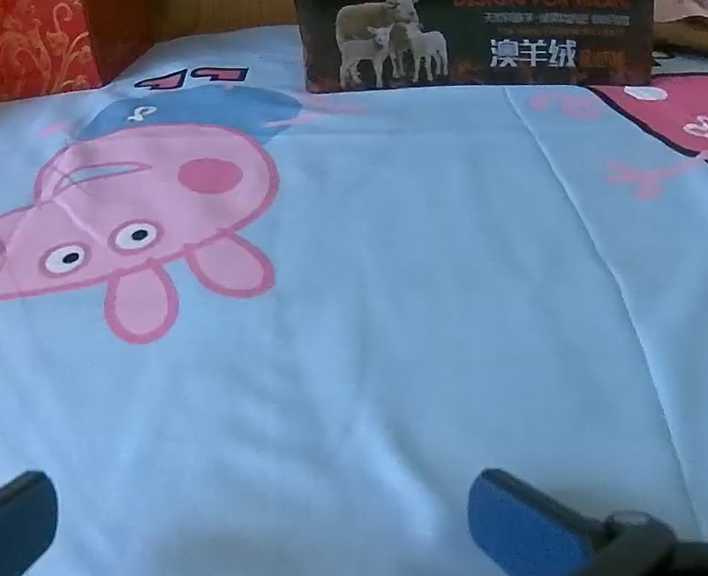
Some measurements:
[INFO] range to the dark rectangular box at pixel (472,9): 32 centimetres
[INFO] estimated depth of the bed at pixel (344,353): 19 centimetres
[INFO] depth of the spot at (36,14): 38 centimetres
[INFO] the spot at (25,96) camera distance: 42 centimetres
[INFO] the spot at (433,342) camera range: 19 centimetres
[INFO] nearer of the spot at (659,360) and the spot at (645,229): the spot at (659,360)
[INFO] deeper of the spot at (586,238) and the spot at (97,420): the spot at (586,238)
